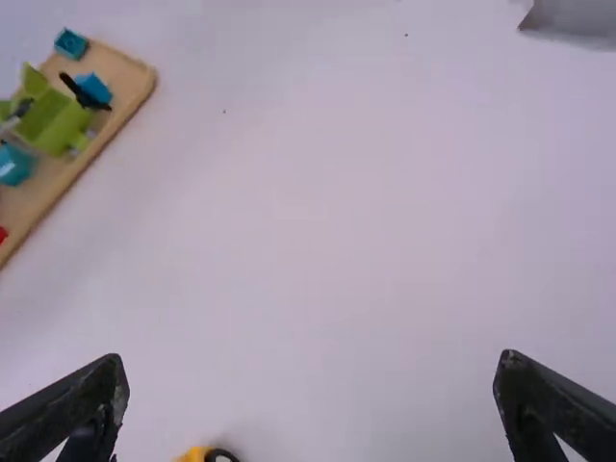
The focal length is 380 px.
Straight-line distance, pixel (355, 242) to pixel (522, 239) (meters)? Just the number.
0.097
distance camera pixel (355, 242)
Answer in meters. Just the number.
0.249
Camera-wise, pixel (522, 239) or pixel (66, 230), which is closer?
pixel (522, 239)
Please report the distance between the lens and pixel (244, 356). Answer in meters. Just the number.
0.245
